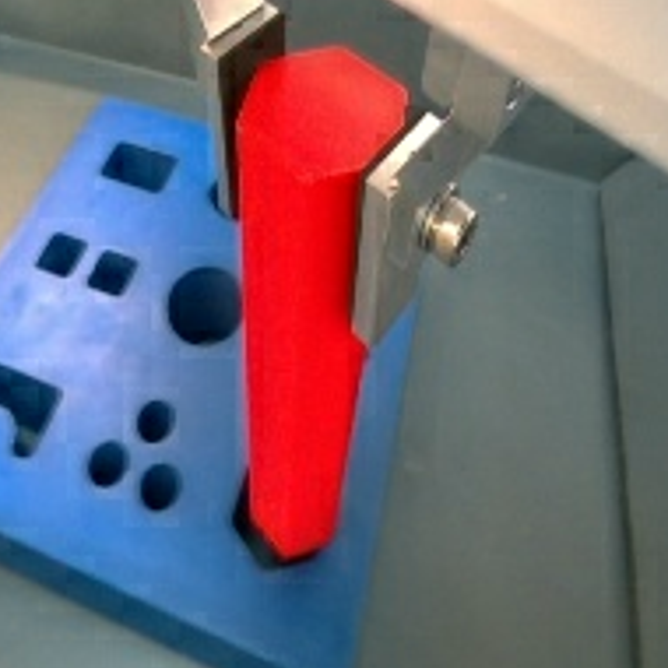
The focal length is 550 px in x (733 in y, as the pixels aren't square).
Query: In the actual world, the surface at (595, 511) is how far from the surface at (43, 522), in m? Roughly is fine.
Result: approx. 0.29 meters
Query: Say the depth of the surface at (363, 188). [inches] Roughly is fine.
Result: approx. 4 inches
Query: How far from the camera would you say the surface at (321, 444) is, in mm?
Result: approx. 172 millimeters
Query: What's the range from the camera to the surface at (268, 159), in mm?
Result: approx. 114 millimeters
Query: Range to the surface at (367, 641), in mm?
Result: approx. 266 millimeters
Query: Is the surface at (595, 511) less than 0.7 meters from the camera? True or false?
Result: true
